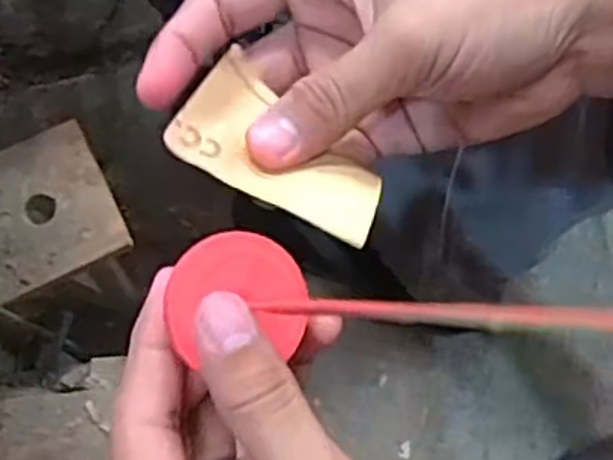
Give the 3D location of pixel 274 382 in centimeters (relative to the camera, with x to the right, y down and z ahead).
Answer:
(-0.8, 3.7, 20.4)

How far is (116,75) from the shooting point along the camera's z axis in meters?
0.88

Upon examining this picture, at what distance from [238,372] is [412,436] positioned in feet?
1.96

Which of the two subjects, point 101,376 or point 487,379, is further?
point 487,379

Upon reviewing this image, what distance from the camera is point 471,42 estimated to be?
23.3cm

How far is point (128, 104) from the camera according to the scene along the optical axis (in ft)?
2.85

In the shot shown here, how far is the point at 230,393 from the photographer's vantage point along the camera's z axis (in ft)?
0.67

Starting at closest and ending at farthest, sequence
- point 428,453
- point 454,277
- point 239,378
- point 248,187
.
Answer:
point 239,378
point 248,187
point 454,277
point 428,453

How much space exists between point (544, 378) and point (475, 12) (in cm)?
62.5

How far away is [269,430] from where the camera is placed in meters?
0.20

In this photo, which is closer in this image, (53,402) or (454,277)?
(53,402)

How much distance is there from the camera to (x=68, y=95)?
87.2cm

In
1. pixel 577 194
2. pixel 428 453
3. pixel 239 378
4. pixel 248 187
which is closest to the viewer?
pixel 239 378

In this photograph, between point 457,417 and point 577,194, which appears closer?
point 577,194

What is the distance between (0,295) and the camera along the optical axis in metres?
0.50

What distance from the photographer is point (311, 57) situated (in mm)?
283

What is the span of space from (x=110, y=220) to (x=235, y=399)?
32.7cm

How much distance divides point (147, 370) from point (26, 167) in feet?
1.08

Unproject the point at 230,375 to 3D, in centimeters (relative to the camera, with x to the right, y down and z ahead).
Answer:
(-1.8, 3.5, 20.4)

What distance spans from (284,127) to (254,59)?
0.168 feet

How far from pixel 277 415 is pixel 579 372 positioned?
2.180ft

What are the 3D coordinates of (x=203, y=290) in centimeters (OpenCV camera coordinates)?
(-2.6, 1.6, 21.5)

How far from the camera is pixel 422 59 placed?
0.23 meters
